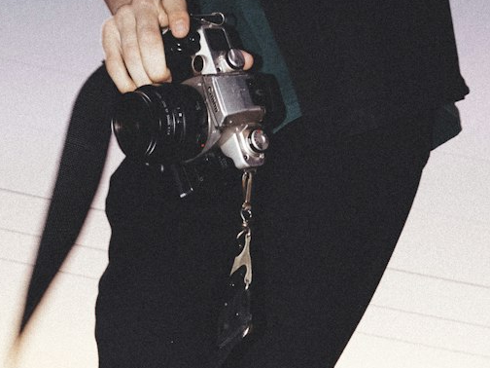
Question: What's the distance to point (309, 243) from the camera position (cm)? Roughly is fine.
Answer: 125 cm

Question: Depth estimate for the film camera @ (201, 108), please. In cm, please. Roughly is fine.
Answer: 113 cm

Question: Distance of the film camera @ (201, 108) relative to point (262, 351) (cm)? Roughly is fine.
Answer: 33 cm

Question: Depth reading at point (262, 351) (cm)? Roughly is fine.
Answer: 129 cm

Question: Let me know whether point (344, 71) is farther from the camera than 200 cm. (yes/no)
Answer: no

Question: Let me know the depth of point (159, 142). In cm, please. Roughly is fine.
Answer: 113 cm

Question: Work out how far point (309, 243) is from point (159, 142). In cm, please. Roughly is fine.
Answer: 24 cm

